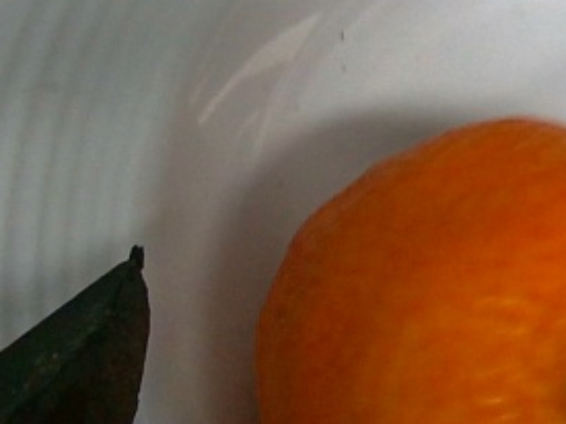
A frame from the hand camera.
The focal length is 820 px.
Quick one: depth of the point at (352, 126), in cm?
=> Around 15.1 centimetres
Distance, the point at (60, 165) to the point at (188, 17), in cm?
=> Around 3.0 centimetres
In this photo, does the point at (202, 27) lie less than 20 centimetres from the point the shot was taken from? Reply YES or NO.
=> YES
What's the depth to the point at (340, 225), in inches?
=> Around 4.3 inches
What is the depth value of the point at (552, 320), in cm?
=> Around 8.5 centimetres
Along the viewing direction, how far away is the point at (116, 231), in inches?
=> Around 4.9 inches
